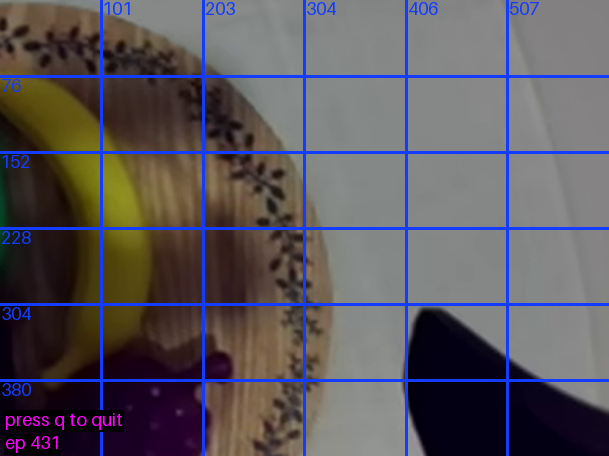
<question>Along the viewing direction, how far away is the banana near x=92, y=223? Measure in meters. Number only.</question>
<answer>0.257</answer>
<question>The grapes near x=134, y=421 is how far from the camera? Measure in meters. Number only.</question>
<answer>0.243</answer>
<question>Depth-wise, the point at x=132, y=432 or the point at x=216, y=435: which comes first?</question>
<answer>point at x=132, y=432</answer>
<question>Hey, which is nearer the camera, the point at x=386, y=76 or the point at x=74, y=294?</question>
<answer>point at x=74, y=294</answer>
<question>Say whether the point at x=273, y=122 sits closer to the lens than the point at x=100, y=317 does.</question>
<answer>no</answer>
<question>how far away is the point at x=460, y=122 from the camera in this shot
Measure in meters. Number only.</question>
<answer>0.397</answer>
